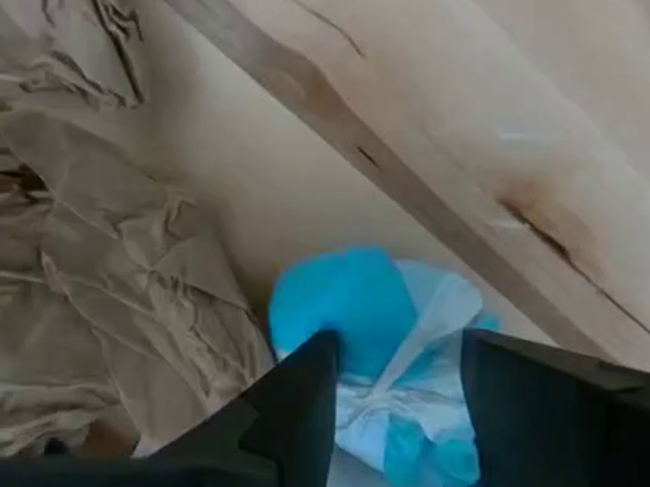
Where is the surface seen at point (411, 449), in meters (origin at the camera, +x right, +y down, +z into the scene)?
(0.021, 0.049, 0.120)

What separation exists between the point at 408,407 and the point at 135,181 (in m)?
0.078

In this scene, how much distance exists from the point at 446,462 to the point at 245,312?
60 millimetres

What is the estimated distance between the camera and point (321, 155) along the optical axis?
122 mm

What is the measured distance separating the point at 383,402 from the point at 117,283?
2.51 inches

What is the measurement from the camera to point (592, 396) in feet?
0.198

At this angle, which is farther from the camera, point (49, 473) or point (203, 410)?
point (203, 410)

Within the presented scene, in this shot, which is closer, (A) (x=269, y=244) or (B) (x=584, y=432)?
(B) (x=584, y=432)

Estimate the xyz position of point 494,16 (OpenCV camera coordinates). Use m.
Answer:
(0.037, -0.049, 0.111)

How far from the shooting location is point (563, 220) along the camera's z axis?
123mm

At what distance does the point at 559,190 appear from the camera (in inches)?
4.78

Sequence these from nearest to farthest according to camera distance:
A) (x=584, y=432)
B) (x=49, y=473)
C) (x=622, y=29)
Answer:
(x=49, y=473) → (x=584, y=432) → (x=622, y=29)

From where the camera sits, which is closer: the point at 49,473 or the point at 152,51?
the point at 49,473

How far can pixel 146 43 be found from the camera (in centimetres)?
11.7

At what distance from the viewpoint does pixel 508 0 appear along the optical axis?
11.0 cm

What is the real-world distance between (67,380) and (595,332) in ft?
0.421

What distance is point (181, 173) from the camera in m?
0.125

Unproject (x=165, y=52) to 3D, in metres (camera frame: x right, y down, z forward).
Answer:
(-0.035, -0.042, 0.117)

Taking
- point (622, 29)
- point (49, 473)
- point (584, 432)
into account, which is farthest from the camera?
point (622, 29)

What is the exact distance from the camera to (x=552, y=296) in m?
0.129

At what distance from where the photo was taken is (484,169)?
0.121 m

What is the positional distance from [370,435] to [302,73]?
86 mm

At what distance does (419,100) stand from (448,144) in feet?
0.040
